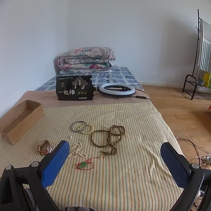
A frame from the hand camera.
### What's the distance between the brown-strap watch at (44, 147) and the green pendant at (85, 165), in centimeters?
Somewhere around 17.6 cm.

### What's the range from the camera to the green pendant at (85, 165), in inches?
Looks like 11.7 in.

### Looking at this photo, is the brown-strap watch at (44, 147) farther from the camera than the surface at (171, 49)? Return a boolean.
false

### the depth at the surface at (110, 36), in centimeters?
152.4 cm or so.

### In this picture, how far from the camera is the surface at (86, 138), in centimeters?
The surface at (86, 138) sits about 39.9 cm away.

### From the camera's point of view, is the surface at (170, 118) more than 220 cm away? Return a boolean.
false

